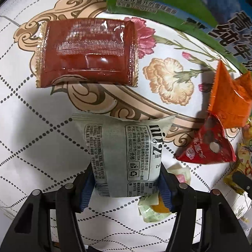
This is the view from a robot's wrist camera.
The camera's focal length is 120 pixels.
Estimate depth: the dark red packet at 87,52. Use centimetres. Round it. Approx. 8 cm.
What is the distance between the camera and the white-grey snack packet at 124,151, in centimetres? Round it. Approx. 8 cm.
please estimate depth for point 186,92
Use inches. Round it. Approx. 4 in.
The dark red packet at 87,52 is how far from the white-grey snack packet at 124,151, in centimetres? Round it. Approx. 8 cm.
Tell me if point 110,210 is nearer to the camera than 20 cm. Yes.
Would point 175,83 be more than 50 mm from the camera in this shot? Yes.
